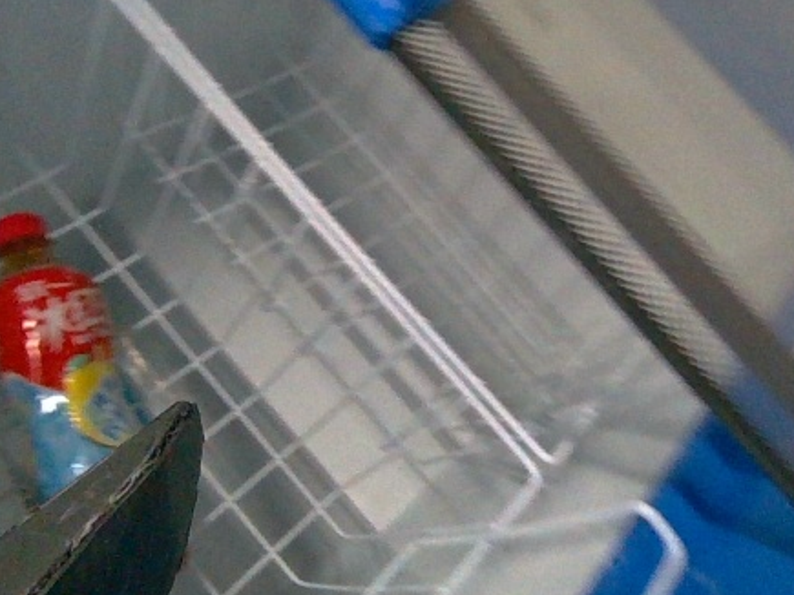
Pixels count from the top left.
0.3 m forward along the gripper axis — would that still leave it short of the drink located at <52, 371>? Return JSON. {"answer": false}
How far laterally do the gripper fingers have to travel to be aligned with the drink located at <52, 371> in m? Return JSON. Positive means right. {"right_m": -0.202}
